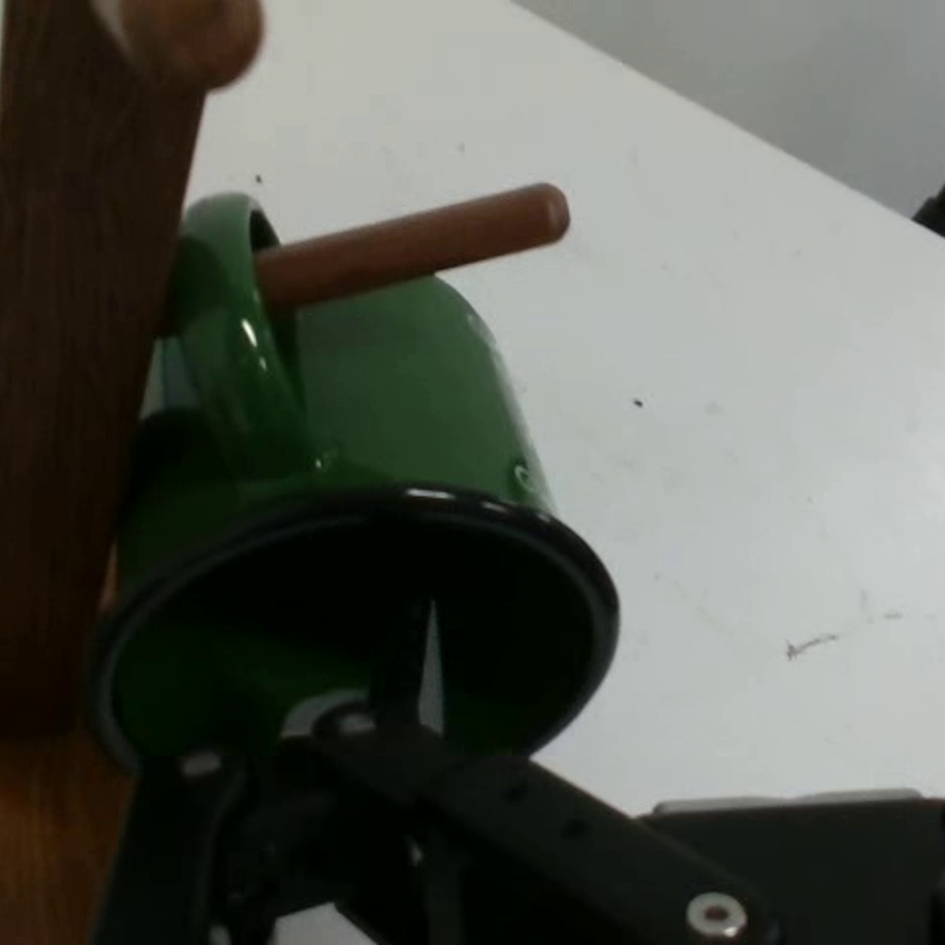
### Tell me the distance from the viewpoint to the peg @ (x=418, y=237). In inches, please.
approx. 6.9 in

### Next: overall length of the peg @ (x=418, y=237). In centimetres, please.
approx. 4.7 cm

